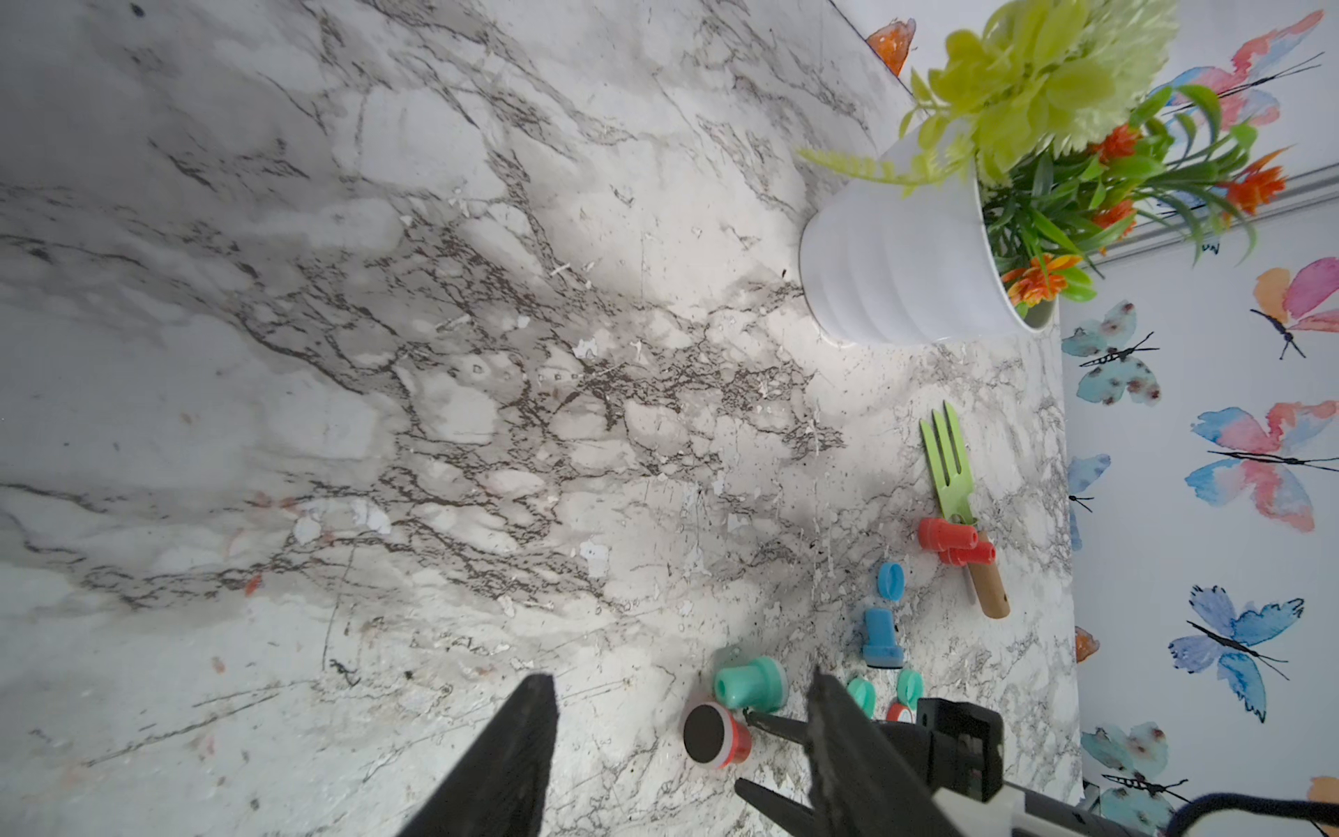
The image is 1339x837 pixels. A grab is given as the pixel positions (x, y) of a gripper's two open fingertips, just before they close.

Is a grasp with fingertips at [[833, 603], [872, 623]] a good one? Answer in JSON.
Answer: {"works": false, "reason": "finger_hits_object"}

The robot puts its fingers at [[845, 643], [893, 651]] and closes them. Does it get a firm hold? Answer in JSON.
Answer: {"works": true}

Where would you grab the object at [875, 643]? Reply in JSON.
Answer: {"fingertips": [[872, 677], [874, 594]]}

